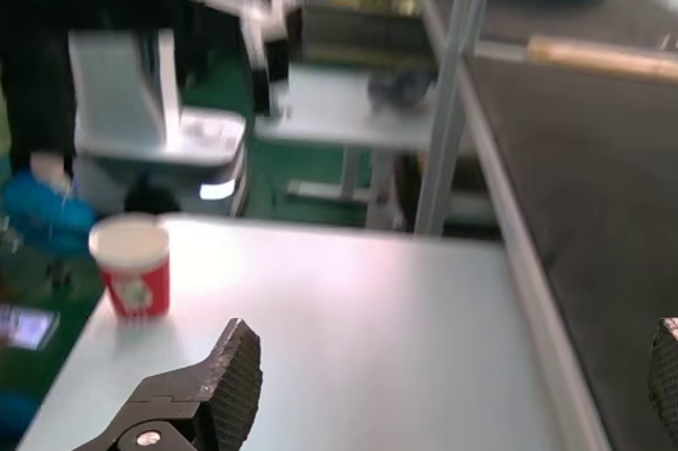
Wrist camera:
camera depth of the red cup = 25.4 in
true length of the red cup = 4.6 in
